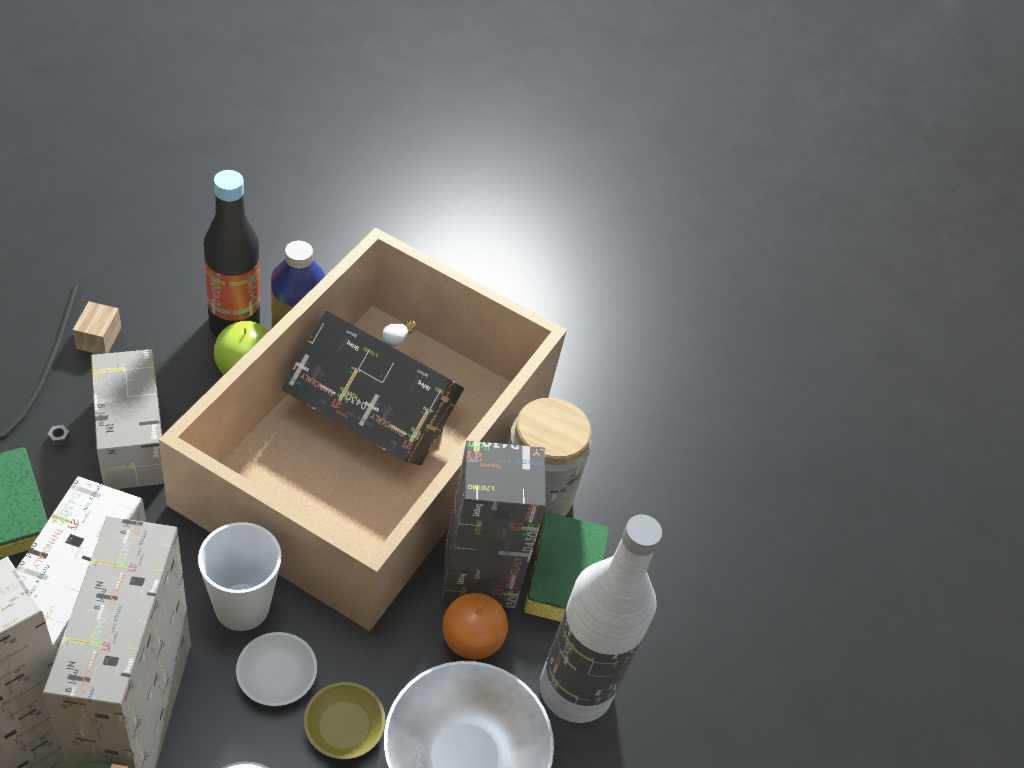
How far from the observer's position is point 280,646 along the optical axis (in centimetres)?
122.7

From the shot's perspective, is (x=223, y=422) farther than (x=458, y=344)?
No

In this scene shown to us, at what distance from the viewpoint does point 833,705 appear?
128.5 centimetres

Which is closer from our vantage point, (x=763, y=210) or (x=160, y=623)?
(x=160, y=623)

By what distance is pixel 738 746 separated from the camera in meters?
1.24

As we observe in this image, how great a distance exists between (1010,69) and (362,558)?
1496mm

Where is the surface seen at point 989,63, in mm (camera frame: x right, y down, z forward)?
(800, -537, 2075)

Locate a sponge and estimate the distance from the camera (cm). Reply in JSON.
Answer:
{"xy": [562, 562], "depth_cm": 130.5}

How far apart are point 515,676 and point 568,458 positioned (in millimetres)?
226

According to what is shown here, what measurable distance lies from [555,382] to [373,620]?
397mm

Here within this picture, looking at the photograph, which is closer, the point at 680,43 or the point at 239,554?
the point at 239,554

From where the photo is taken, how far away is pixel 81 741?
1014 mm

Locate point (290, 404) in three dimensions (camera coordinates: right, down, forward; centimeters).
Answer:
(-25.4, 2.4, 142.0)

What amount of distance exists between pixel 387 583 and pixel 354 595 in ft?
0.11

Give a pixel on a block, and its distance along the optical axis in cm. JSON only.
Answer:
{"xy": [97, 328], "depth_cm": 140.8}

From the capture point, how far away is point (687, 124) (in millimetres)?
1853

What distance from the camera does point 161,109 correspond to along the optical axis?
170.4 cm

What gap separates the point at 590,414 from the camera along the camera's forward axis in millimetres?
1479

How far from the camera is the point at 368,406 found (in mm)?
1340
